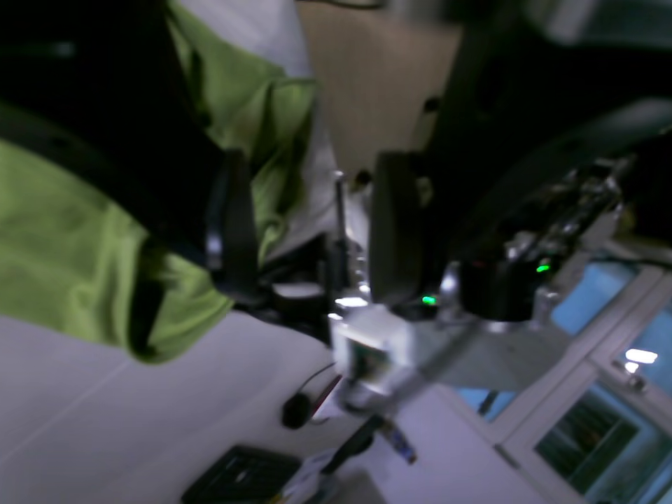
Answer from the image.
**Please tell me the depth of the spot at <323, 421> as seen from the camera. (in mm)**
839 millimetres

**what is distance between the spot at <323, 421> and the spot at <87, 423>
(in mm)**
566 millimetres

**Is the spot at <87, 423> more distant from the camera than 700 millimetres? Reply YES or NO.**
NO

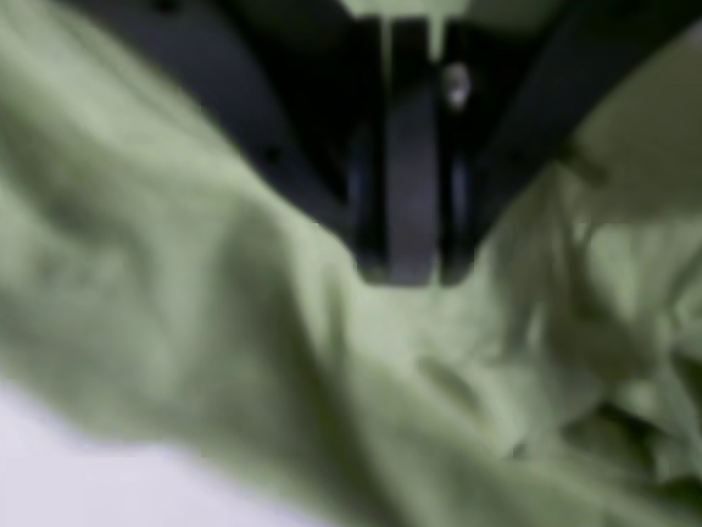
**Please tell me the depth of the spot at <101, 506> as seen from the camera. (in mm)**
193 millimetres

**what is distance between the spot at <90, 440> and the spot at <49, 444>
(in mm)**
12 millimetres

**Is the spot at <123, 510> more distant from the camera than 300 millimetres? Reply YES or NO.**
NO

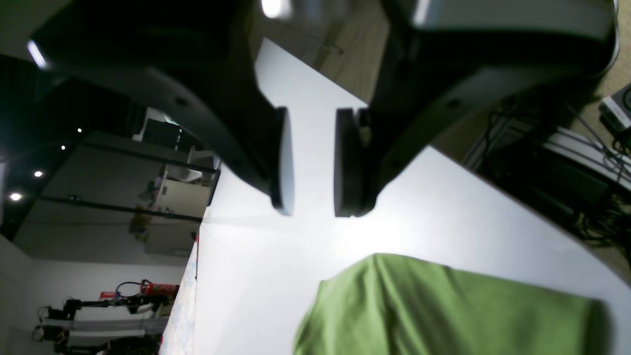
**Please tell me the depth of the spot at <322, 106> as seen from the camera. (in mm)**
371 millimetres

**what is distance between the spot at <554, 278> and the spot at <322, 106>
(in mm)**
306 millimetres

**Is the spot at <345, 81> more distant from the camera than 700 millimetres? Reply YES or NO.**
YES

